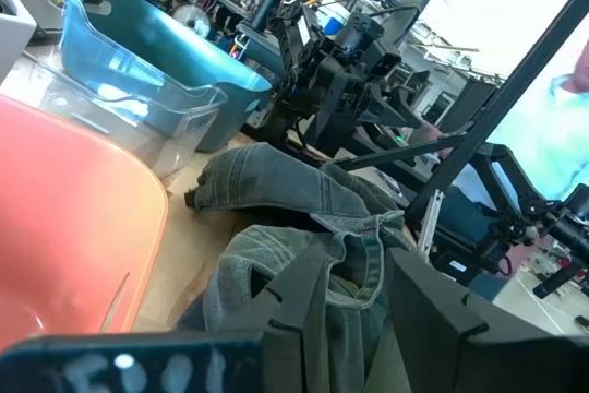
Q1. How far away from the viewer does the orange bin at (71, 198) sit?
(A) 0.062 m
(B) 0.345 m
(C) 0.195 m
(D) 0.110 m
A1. (C)

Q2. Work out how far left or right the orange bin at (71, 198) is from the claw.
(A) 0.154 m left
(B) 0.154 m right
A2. (A)

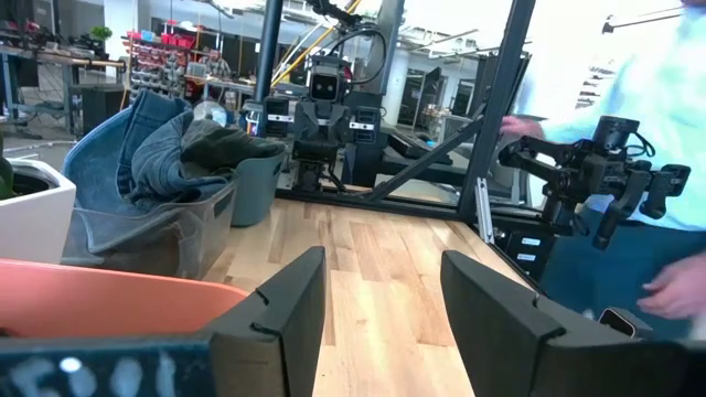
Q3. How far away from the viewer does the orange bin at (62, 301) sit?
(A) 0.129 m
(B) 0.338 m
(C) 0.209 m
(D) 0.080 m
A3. (C)

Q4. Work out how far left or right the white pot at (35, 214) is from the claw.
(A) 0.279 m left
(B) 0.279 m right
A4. (A)

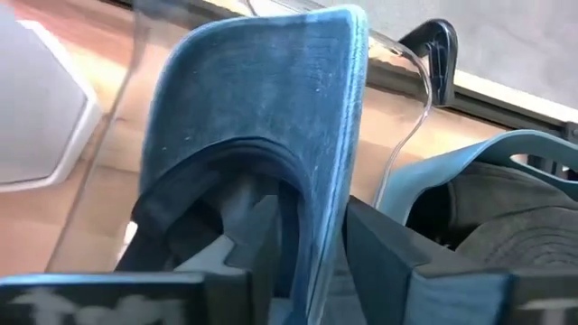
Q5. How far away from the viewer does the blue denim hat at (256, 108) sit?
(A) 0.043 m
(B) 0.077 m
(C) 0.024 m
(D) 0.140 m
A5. (D)

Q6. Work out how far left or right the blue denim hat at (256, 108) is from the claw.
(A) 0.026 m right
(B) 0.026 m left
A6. (B)

